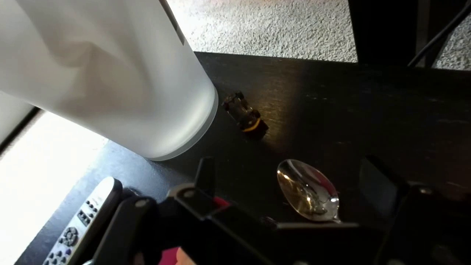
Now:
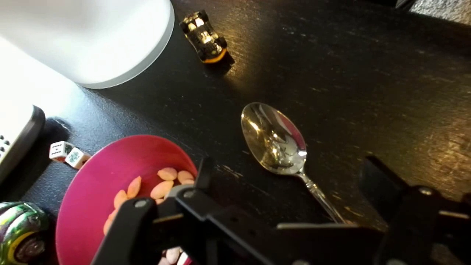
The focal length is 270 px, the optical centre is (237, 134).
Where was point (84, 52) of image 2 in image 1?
[152, 134]
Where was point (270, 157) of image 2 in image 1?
[305, 205]
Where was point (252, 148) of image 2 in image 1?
[289, 198]
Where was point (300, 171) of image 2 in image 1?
[335, 217]
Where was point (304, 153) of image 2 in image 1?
[336, 199]
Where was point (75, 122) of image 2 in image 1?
[144, 189]
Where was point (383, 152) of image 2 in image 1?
hidden
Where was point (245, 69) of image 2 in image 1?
[278, 132]
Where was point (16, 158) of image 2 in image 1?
[99, 223]
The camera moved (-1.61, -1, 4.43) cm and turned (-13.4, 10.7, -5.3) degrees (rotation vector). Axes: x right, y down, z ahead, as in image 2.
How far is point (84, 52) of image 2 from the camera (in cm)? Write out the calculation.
In image 1: (152, 134)
Lens distortion: small
Without the rotation = (152, 134) rotated by (13.4, -10.7, 5.3) degrees = (92, 55)
Parallax in x = 92 - 84 = 8 px, too small to triangulate
Depth by eye ≈ 26.7 cm
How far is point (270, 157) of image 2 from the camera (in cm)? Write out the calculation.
In image 1: (305, 205)
Lens distortion: small
Without the rotation = (305, 205) rotated by (13.4, -10.7, 5.3) degrees = (248, 143)
Parallax in x = 248 - 270 = -22 px
Pixels from centre = 248 - 237 = 11 px
Depth = (focal length · move right - pixels from centre · move ahead) / parallax = (270 · (-1.61) - 11 · 4.43) / (-22) = (-434.7 - 48.73) / (-22) = -483.43 / (-22) = 22.0 cm
